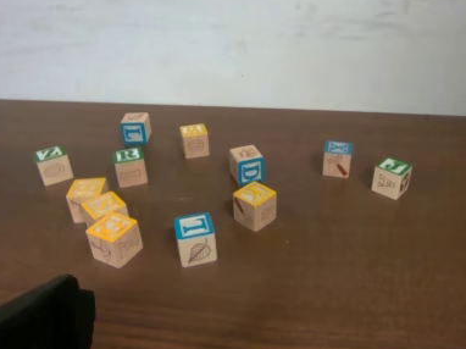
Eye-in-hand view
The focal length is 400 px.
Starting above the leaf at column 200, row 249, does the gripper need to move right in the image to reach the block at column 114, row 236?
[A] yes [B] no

[B] no

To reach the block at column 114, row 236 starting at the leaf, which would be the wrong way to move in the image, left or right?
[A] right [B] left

[A] right

